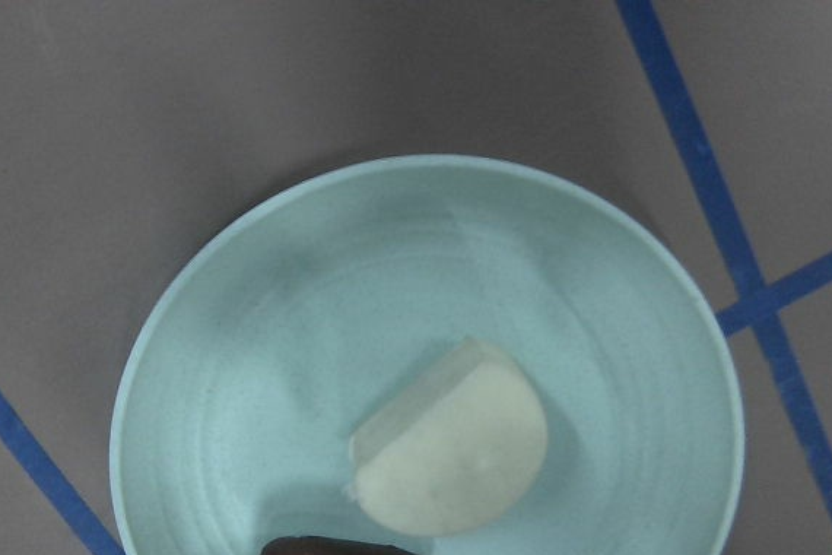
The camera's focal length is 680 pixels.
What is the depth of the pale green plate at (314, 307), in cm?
21.4
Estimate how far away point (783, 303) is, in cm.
23.1
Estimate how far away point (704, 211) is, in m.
0.221
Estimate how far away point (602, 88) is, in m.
0.209
